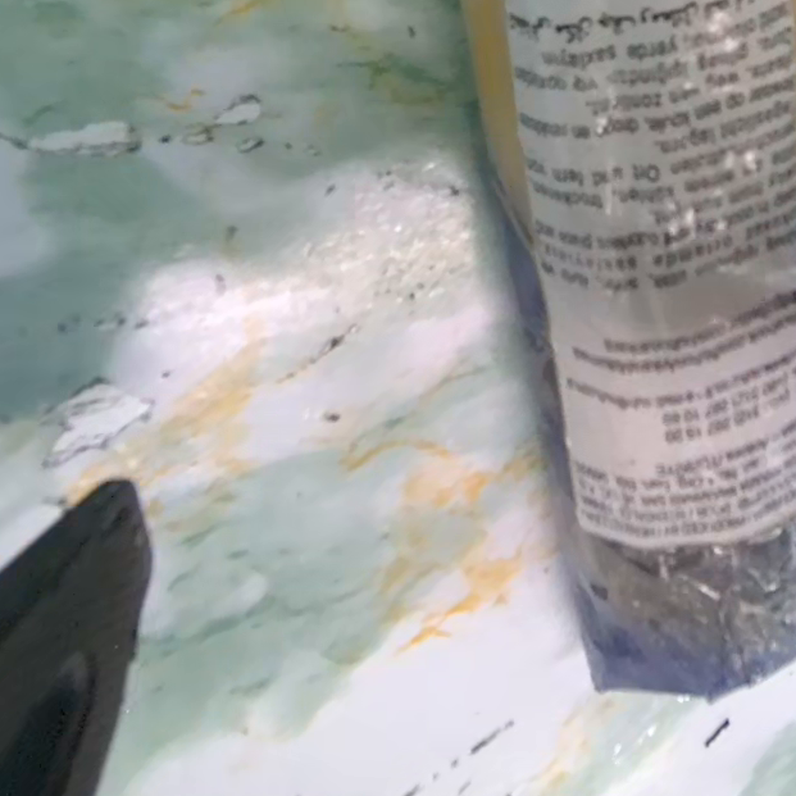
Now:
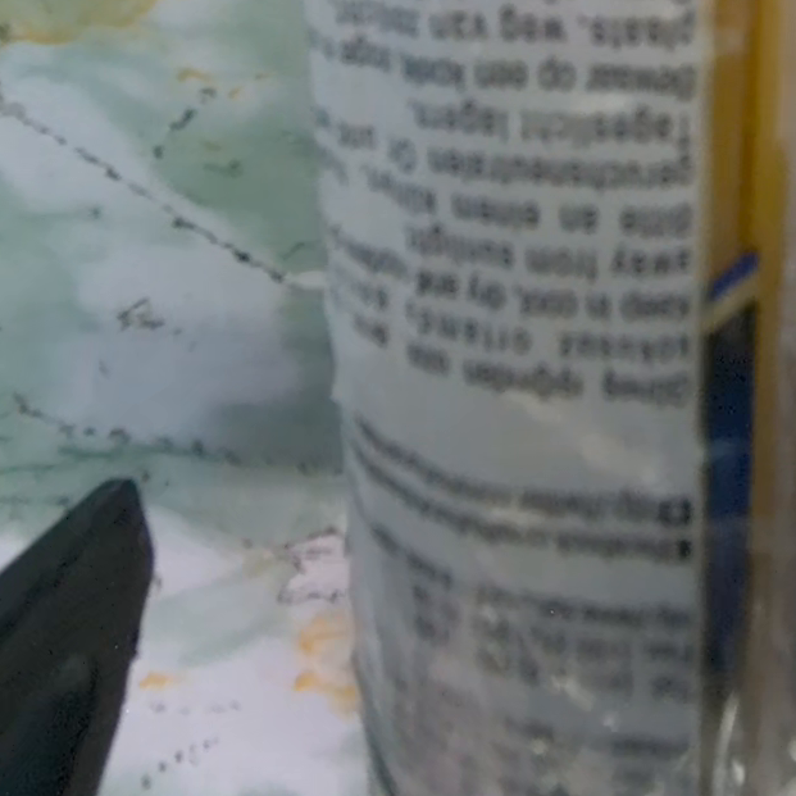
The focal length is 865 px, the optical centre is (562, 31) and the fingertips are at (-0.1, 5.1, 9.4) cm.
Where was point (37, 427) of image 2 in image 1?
out of view
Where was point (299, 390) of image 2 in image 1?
[55, 253]
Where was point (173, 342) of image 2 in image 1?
out of view
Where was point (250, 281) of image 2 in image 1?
out of view
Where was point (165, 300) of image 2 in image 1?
out of view
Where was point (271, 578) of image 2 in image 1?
[34, 448]
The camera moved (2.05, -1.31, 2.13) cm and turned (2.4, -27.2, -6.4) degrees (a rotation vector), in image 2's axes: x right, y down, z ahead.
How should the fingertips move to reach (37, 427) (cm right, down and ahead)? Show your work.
Match in image 1: out of view, so can't triangulate
Depth ≈ 10.3 cm
Right of the camera ≈ -6.3 cm
Down from the camera ≈ 4.4 cm
From the fingertips = (right, down, depth) − fingertips = (-6.3, 4.4, 10.3) − (-0.1, 5.1, 9.4) = (-6.2, -0.7, 0.9) cm
Would closing now pinch that exact spot? no
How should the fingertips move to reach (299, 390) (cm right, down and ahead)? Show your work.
Match in image 1: (55, 253)
Lens distortion: small
With the camera's turn undone = (55, 253) rotated by (-2.4, 27.2, 6.4) degrees = (491, 229)
Parallax in x = 491 − 299 = 192 px
Pixels from centre = 491 − 562 = -71 px
Depth = (focal length × move right − pixels from centre × move ahead) / parallax = (865 × 2.05 − (-71) × 2.13) / 192 = (1773.25 − (-151.23)) / 192 = 1924.48 / 192 = 10.0 cm
Right of the camera ≈ -3.1 cm
Down from the camera ≈ 3.9 cm
From the fingertips = (right, down, depth) − fingertips = (-3.1, 3.9, 10.0) − (-0.1, 5.1, 9.4) = (-3.0, -1.2, 0.6) cm
Would closing now pinch that exact spot? maybe
